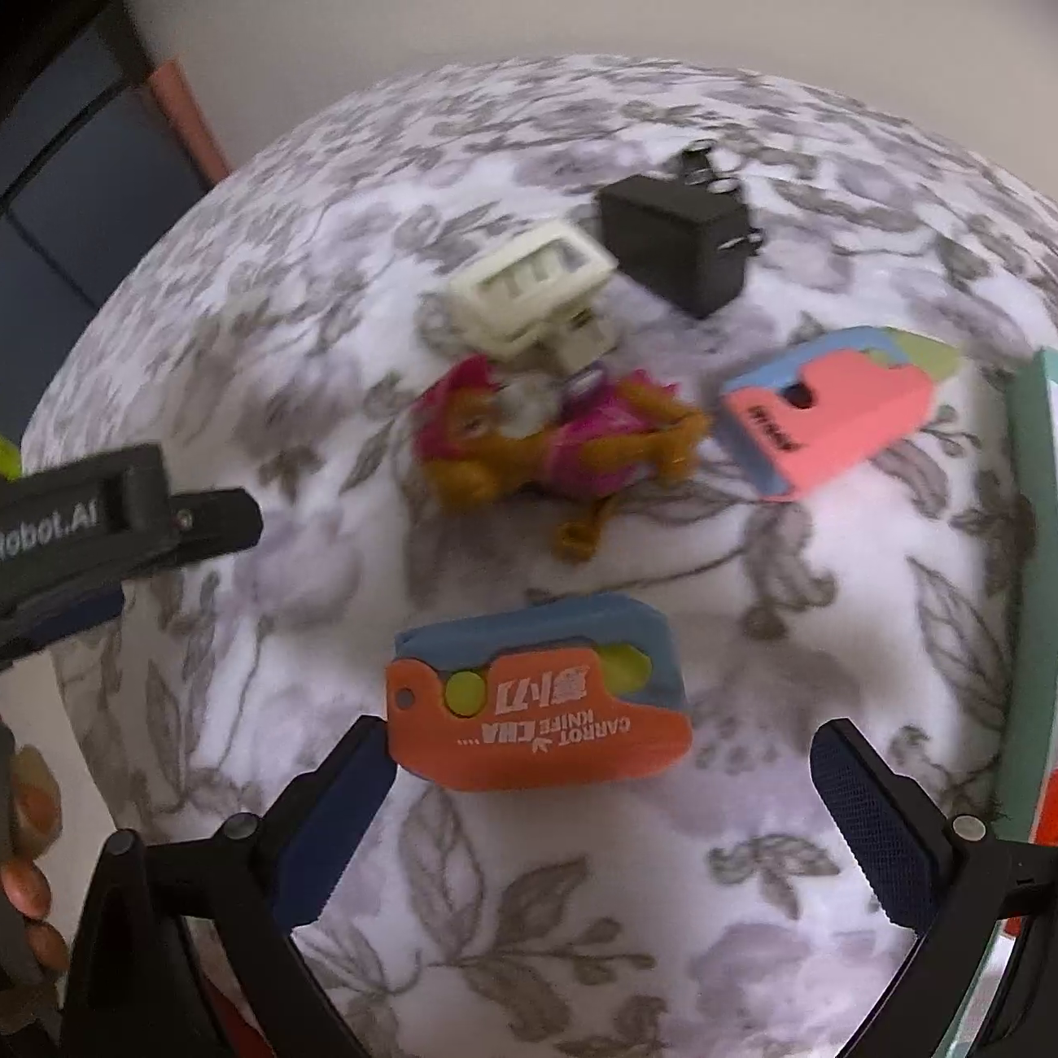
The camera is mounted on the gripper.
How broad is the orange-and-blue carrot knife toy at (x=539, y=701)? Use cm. 3.8 centimeters, roughly.
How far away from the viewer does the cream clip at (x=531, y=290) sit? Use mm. Estimated at 139 millimeters.
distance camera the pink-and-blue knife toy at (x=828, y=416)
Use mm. That's 121 millimeters.
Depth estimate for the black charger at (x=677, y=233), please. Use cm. Its depth is about 12.9 centimeters.
